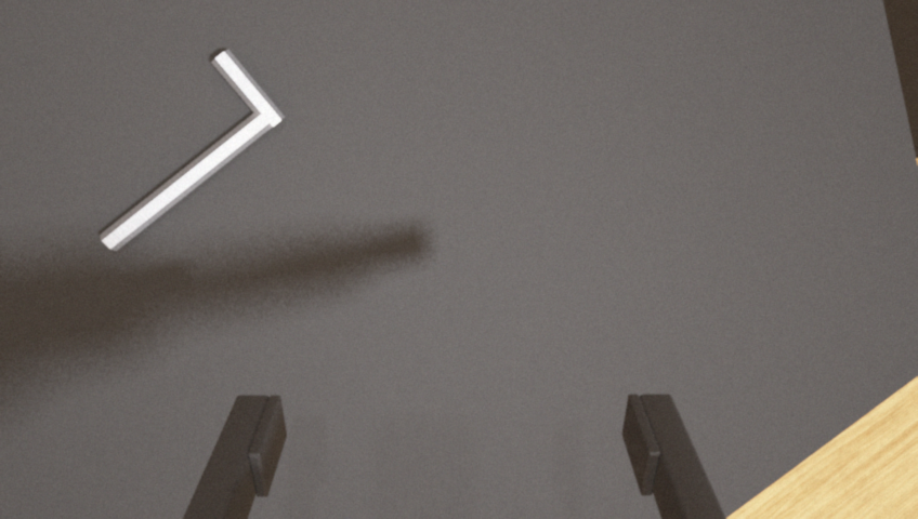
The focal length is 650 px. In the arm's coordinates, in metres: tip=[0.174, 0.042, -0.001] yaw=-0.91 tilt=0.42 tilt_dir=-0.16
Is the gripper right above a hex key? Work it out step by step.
Hex key: pixel (206, 160)
Spot straight below the gripper: (375, 307)
Offset right in the image: about -0.055 m
Offset up in the image: about 0.055 m
Image right, in the arm's axes = (cos(yaw), sin(yaw)) = (cos(-0.91), sin(-0.91)) = (0.614, -0.790)
Image up, in the arm's axes = (-sin(yaw), cos(yaw)) = (0.790, 0.614)
Move = offset right * image right + offset up * image up = -0.055 * (0.614, -0.790) + 0.055 * (0.790, 0.614) = (0.010, 0.077) m
New position = tip + move = (0.174, 0.042) + (0.010, 0.077) = (0.184, 0.119) m
Length of the move = sqrt(0.010^2 + 0.077^2) = 0.078 m
Lined up (within 0.02 m)? 0.078 >= 0.02, so no
